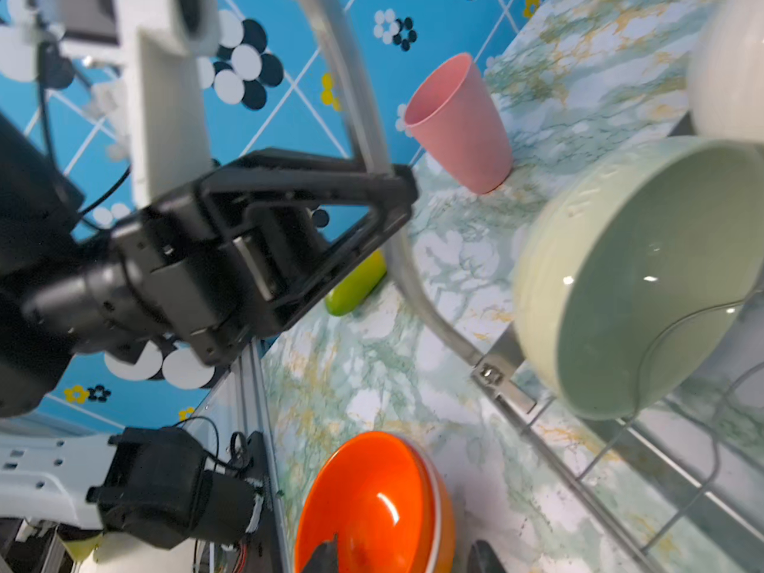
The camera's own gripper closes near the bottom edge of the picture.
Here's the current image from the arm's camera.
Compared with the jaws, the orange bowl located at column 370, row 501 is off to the left.
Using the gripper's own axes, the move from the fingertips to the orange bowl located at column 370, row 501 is 1.6 cm left, 14.1 cm down and 14.6 cm forward.
